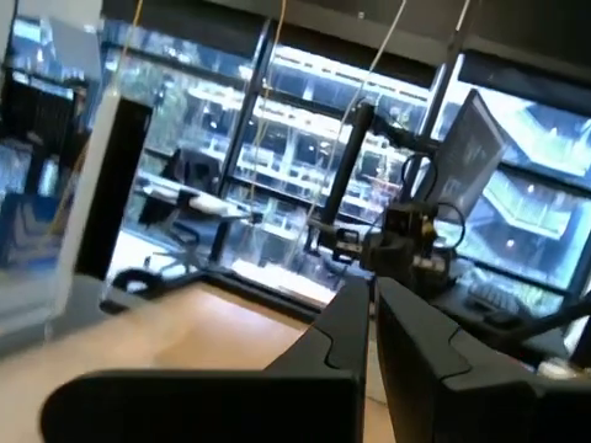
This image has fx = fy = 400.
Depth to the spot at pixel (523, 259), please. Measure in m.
Depth: 3.398 m.

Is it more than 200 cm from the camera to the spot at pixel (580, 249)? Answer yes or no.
yes

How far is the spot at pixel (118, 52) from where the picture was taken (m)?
It's about 3.697 m away.

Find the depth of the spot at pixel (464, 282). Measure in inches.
49.9 in.

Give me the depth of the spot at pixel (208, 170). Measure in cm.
Looks like 355.3 cm.

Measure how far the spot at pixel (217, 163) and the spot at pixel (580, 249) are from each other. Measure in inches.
Close to 130.0 in.

